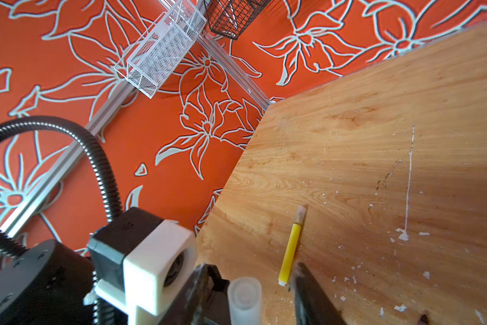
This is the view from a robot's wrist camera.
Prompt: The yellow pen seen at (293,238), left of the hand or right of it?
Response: right

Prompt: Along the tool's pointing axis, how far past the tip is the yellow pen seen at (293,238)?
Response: roughly 20.1cm

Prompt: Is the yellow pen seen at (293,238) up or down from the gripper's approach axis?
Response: down

